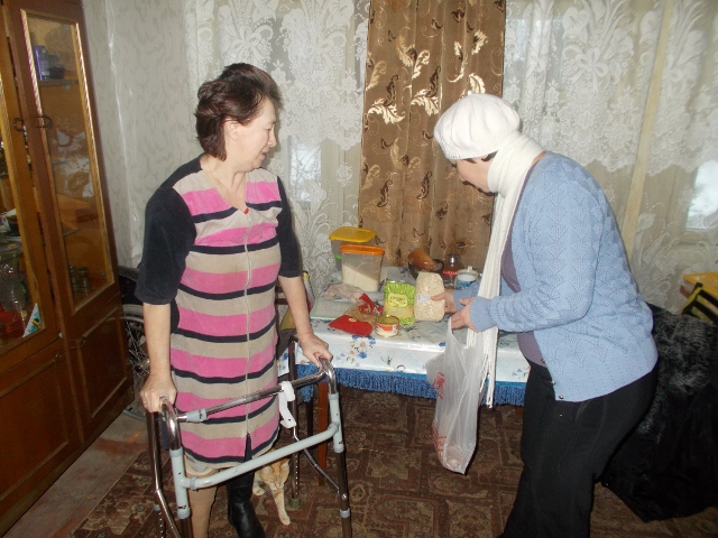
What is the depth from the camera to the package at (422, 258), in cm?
246.7
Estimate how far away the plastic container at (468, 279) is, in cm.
235.3
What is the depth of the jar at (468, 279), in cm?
235.3
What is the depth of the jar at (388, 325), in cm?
199.3
